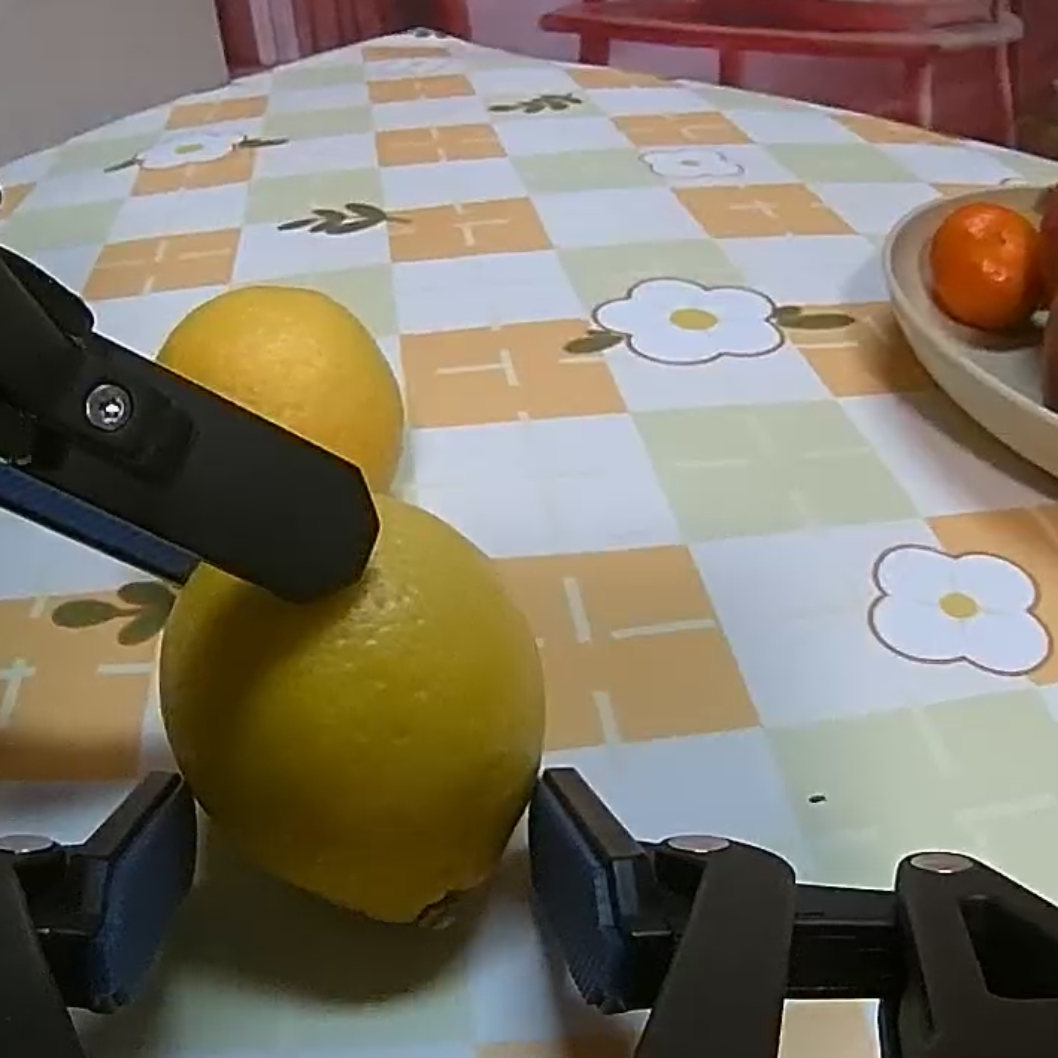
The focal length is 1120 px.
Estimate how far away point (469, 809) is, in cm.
12.5
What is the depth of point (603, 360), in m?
0.297
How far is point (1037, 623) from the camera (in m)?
0.192
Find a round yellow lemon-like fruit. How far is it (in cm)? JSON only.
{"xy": [358, 737], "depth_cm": 12.1}
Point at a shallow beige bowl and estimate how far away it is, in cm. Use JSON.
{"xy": [955, 367], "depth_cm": 22.7}
